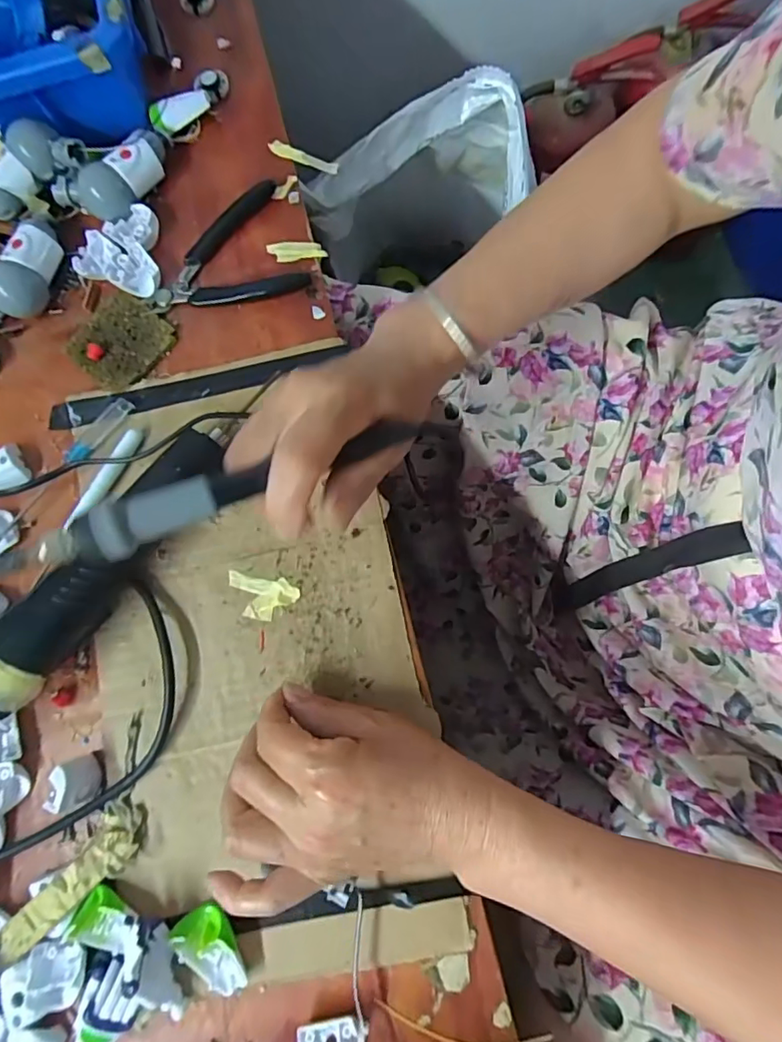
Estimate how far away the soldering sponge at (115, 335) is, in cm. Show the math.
Edge pixels: (152, 308), (90, 376)
Physical size across the view ≈ 6.4 cm
Size in pixels = √((152 − 90)² + (376 − 308)²) = 92 px
Focal length ≈ 530 px
Depth = focal length × physical size / size in pixels = 530 × 6.4 / 92 = 36.9 cm
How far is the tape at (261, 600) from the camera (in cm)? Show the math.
Edge pixels: (229, 585), (300, 595)
Physical size across the view ≈ 4.5 cm
Size in pixels = √((300 − 229)² + (595 − 585)²) = 72 px
Depth = focal length × physical size / size in pixels = 530 × 4.5 / 72 = 33.1 cm
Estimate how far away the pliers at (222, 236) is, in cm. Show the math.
Edge pixels: (153, 307), (281, 187)
Physical size across the view ≈ 12.4 cm
Size in pixels = √((281 − 153)² + (307 − 187)²) = 175 px
Depth = focal length × physical size / size in pixels = 530 × 12.4 / 175 = 37.6 cm
